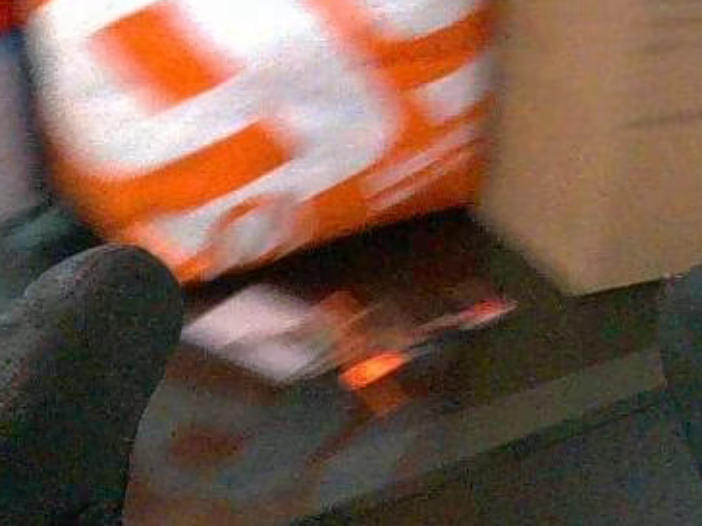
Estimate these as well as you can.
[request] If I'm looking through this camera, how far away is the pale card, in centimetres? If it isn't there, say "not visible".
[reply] 48.5
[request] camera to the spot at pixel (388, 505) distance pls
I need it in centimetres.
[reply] 39.2
